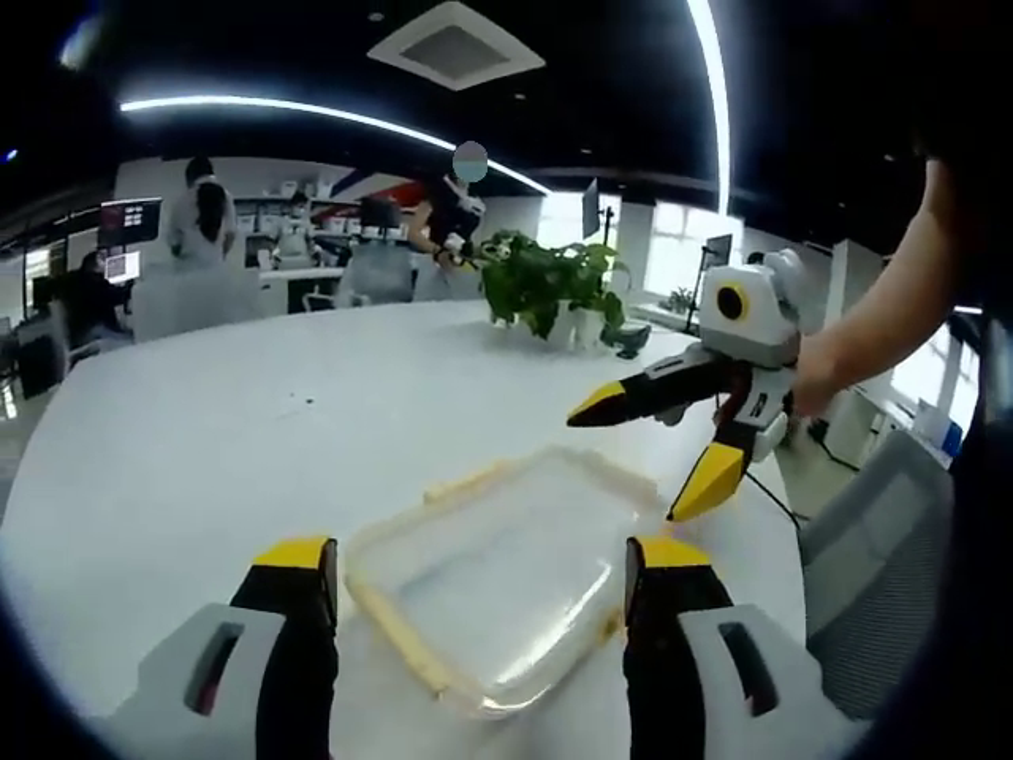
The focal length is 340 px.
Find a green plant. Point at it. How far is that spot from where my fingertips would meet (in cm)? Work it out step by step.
Where the fingertips would meet: pixel (488, 513), depth ≈ 12.4 cm
Green plant: pixel (526, 276), depth ≈ 69.9 cm
Ahead = object depth - fingertip depth = 69.9 - 12.4 = 57.5 cm
Right of the fingertips ≈ 7.0 cm
Down from the fingertips ≈ -28.2 cm
Straight-line distance = √(ahead² + right² + down²) = √(57.5² + 7.0² + (-28.2)²) = 64.4 cm
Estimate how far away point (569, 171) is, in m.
4.461
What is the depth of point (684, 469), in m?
0.355
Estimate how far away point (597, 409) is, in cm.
24.3
